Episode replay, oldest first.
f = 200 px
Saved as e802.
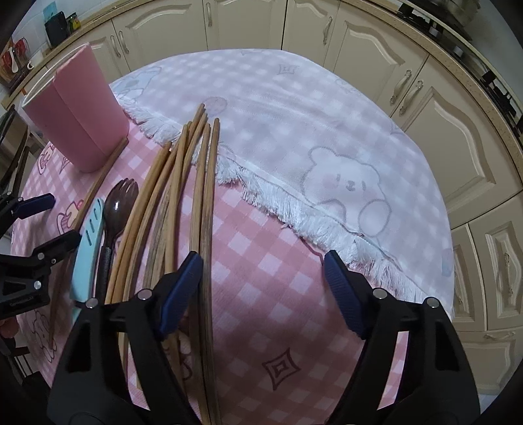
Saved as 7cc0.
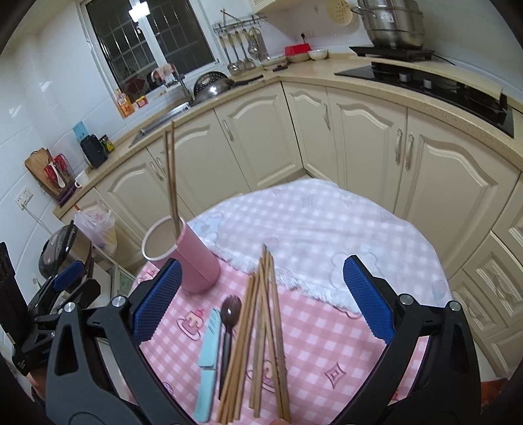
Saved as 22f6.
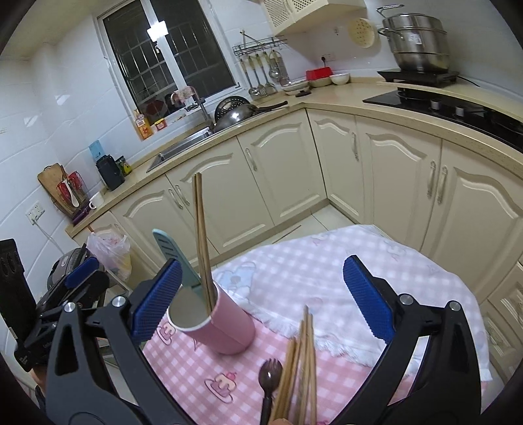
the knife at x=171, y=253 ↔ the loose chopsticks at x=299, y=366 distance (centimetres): 21.6
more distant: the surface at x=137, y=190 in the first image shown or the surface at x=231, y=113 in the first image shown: surface at x=231, y=113 in the first image shown
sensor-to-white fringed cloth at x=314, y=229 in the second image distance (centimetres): 31.9
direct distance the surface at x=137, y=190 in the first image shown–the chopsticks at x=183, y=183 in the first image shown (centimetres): 4.3
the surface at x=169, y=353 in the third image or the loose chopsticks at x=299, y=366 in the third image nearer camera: loose chopsticks at x=299, y=366 in the third image
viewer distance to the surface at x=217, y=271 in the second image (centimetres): 31.5
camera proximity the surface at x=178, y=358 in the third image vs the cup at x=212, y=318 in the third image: cup at x=212, y=318 in the third image
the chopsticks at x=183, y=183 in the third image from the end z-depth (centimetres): 14.5
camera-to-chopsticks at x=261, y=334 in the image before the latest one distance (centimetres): 22.2
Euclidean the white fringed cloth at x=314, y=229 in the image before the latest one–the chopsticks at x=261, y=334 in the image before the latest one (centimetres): 18.1
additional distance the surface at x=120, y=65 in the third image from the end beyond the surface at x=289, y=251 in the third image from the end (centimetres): 51.7
